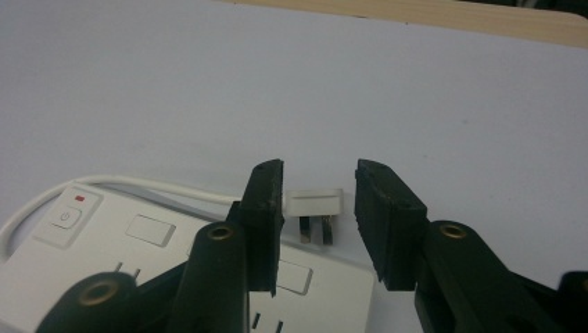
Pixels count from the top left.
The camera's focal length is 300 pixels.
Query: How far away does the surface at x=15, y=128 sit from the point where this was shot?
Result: 28.0cm
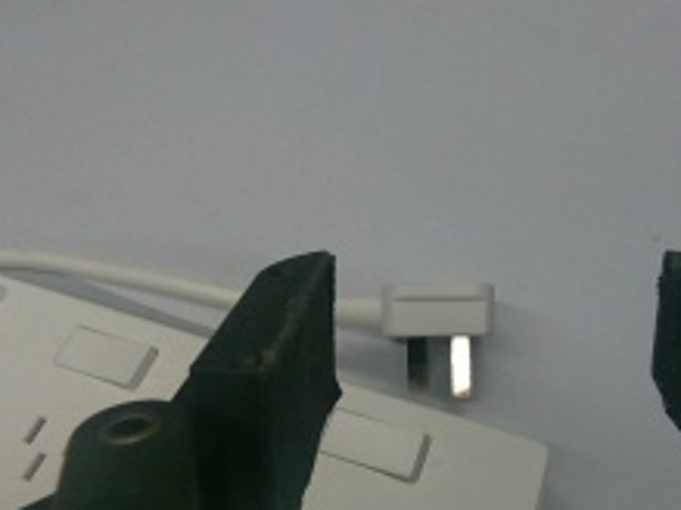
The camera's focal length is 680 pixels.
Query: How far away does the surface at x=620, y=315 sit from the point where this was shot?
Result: 23.4cm
